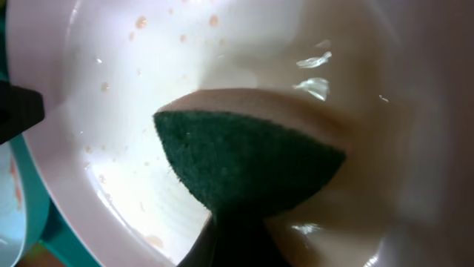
**does the sponge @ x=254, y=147 fall within 1.9cm of gripper tips
Answer in JSON.**
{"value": false}

**What move in the gripper's own frame would carry the fingertips to the white plate @ x=112, y=56? Use centimeters. Answer in JSON. Use signs: + is left and down and forward.**
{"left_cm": 5.4, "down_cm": -5.8, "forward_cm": 3.7}

